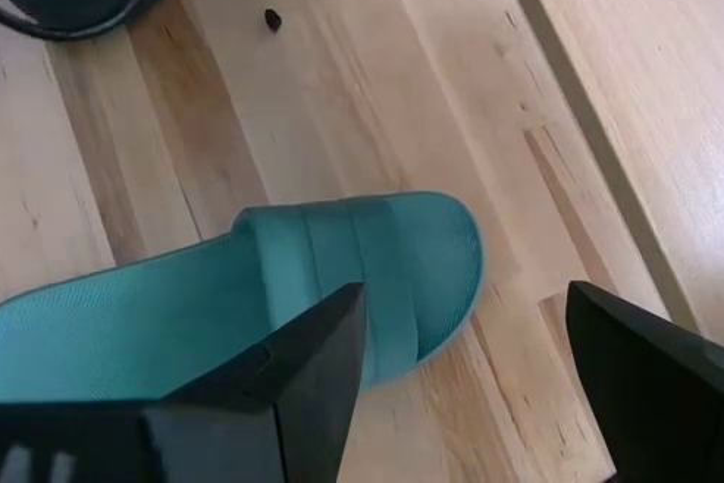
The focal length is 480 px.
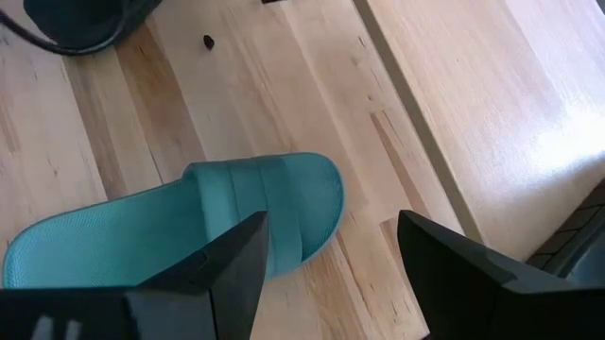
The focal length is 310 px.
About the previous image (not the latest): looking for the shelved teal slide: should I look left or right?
left
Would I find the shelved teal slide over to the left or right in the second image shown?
left
